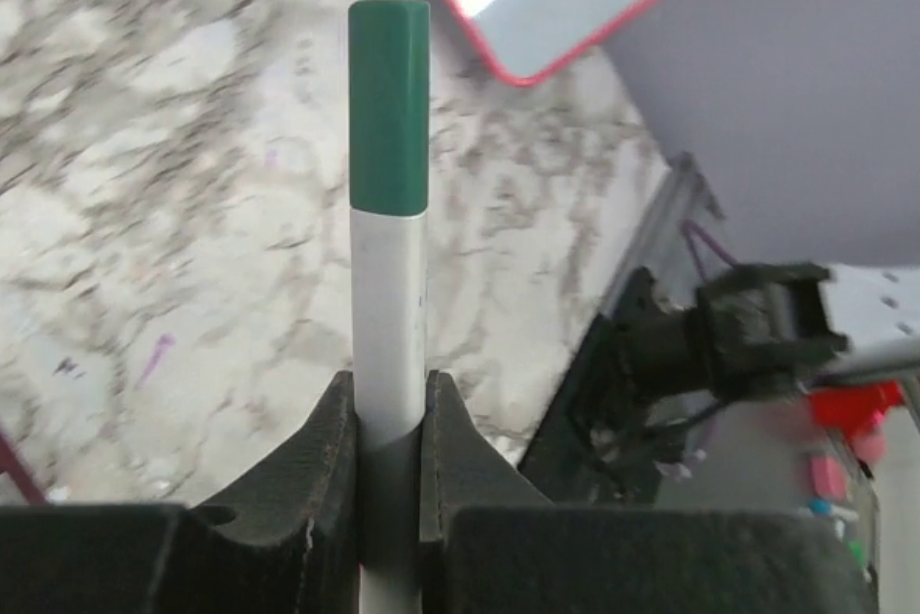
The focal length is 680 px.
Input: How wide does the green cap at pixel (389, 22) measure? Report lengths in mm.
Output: 11 millimetres.
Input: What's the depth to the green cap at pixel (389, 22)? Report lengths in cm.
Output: 8.6 centimetres.
